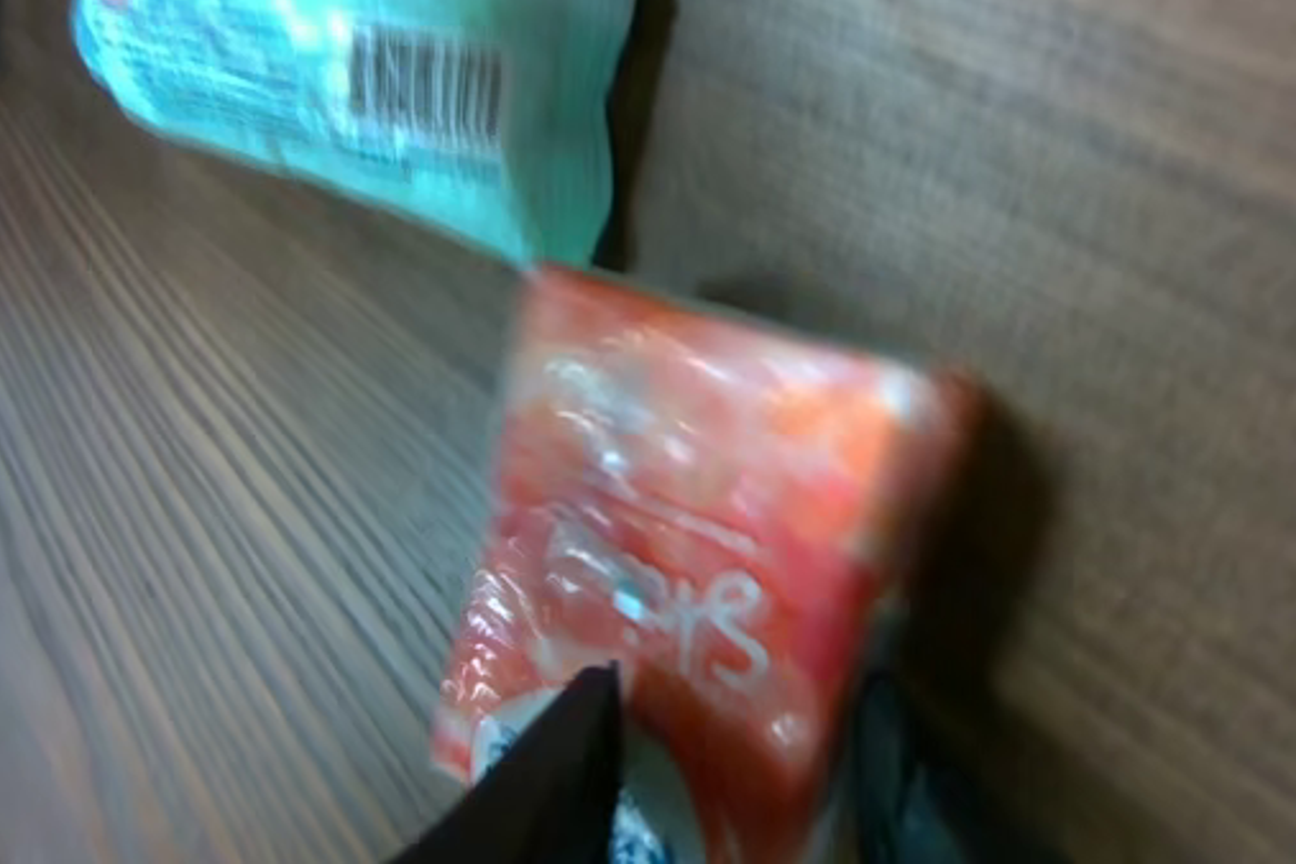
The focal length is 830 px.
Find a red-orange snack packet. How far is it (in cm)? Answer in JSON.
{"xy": [727, 453], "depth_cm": 8.8}
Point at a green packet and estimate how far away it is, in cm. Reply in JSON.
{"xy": [392, 70], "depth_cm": 12.2}
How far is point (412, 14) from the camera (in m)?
0.119
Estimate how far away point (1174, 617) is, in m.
0.092
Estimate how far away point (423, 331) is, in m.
0.158
